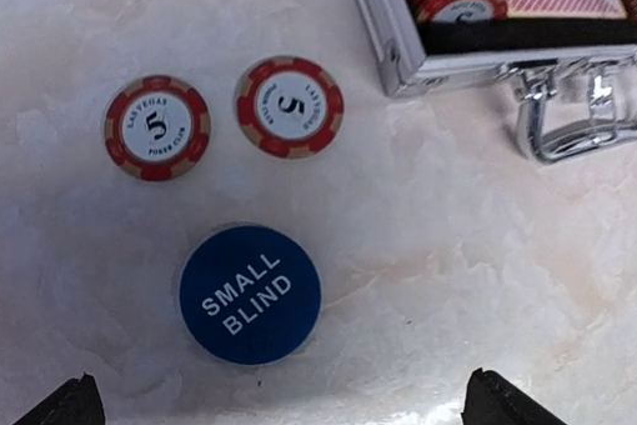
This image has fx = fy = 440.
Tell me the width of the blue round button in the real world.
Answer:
About 4.9 cm, judging by the image.
